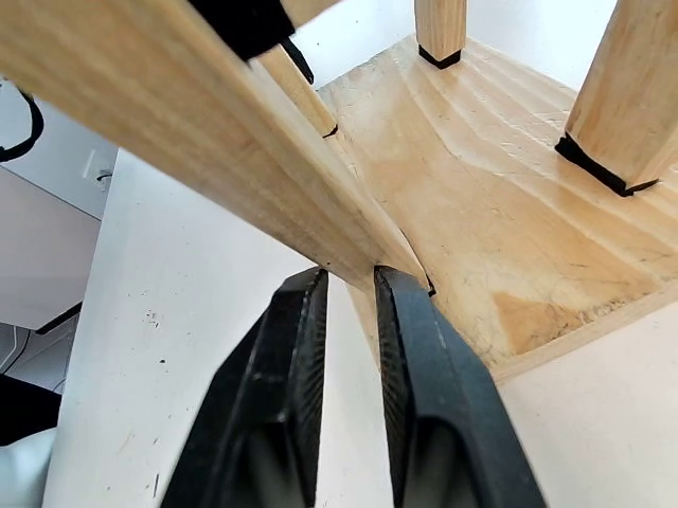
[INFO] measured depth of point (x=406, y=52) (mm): 263
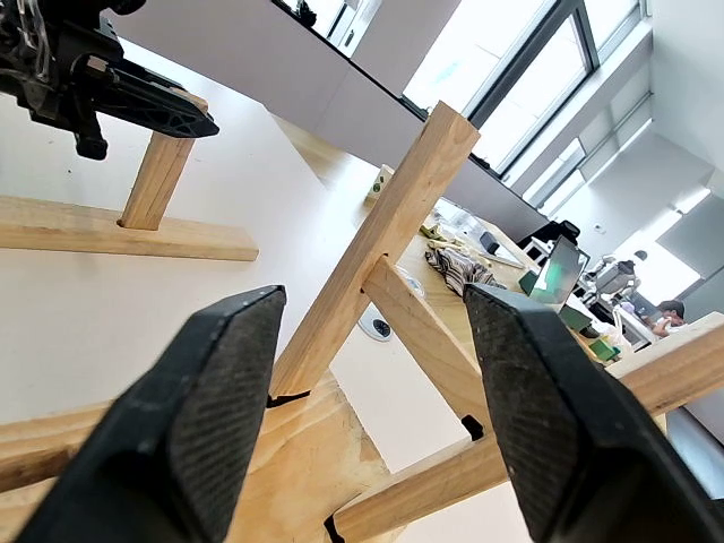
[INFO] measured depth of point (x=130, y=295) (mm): 257
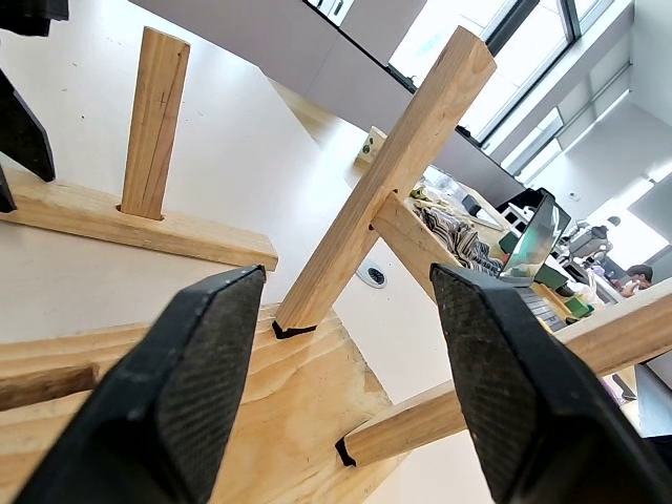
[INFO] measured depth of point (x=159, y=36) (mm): 179
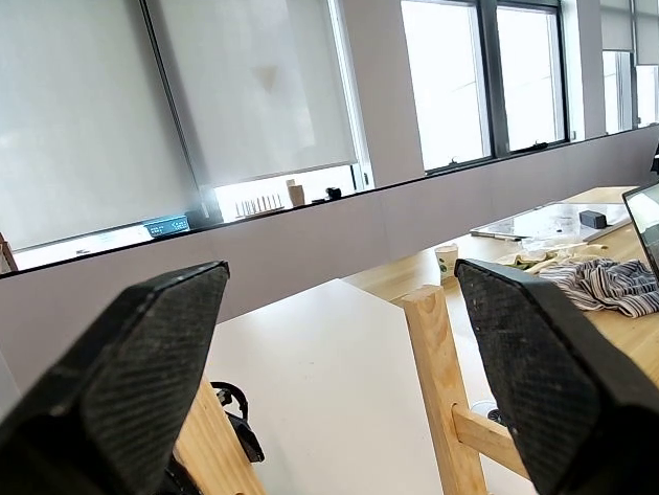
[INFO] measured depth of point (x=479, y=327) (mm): 86
